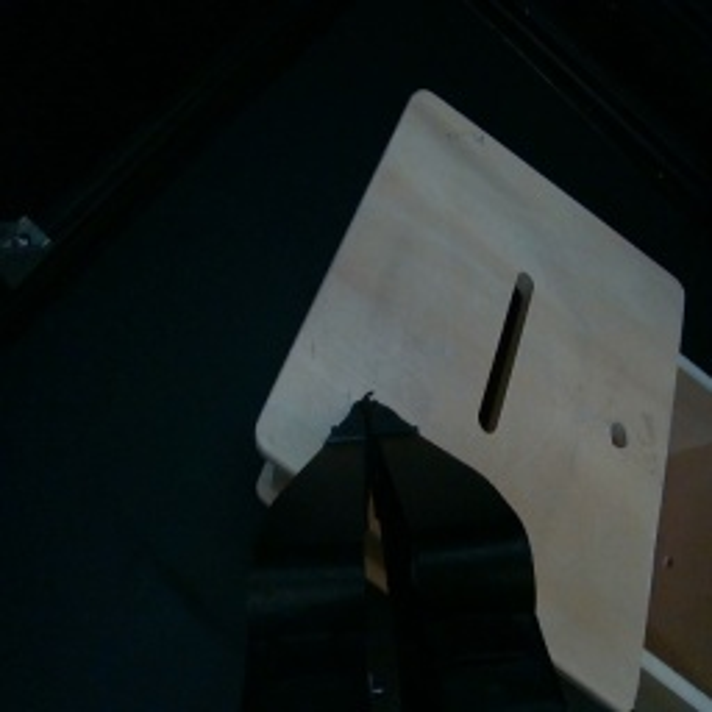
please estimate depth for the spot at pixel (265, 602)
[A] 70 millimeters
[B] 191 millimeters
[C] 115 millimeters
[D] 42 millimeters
[A] 70 millimeters
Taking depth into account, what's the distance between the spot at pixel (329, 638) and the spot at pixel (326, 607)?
4 millimeters
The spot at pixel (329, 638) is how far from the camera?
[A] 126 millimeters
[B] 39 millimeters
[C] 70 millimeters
[C] 70 millimeters
